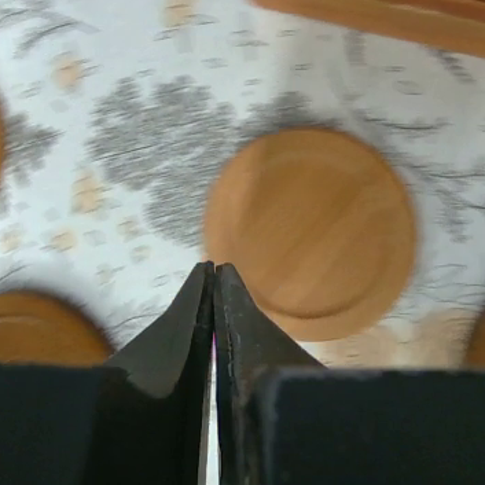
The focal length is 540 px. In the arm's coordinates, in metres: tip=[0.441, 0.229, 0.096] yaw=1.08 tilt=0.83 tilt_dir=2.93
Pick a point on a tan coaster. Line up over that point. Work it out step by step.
Tan coaster: at (309, 210)
Going straight down, the gripper lands at: (273, 236)
Offset right in the image ≈ 0.014 m
Offset up in the image ≈ 0.011 m
Image right, in the arm's axes = (cos(yaw), sin(yaw)) = (cos(1.08), sin(1.08)) = (0.471, 0.882)
Image up, in the arm's axes = (-sin(yaw), cos(yaw)) = (-0.882, 0.471)
Move = offset right · image right + offset up · image up = 0.014 · (0.471, 0.882) + 0.011 · (-0.882, 0.471) = (-0.003, 0.018) m
Target = tip + move = (0.441, 0.229) + (-0.003, 0.018) = (0.438, 0.247) m
Length of the move = √((-0.003)² + 0.018²) = 0.018 m
Lined up before moving (within 0.02 m)? 0.018 < 0.02, so yes
